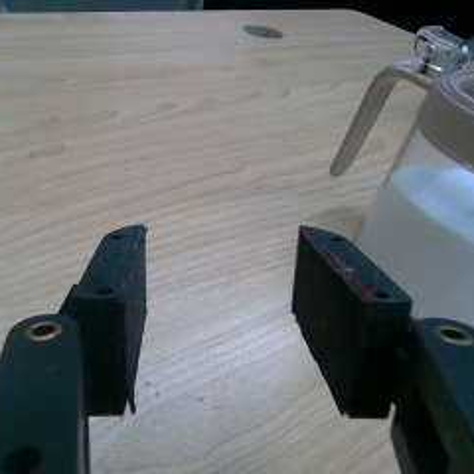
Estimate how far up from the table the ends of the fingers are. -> 6.6 centimeters
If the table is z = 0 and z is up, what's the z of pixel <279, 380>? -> 0.0 centimeters
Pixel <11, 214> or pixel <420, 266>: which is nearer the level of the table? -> Pixel <11, 214>
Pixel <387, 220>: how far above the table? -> 3.0 centimeters
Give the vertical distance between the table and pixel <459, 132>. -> 8.0 centimeters
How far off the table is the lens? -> 14.6 centimeters
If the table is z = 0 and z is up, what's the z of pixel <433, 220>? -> 4.3 centimeters
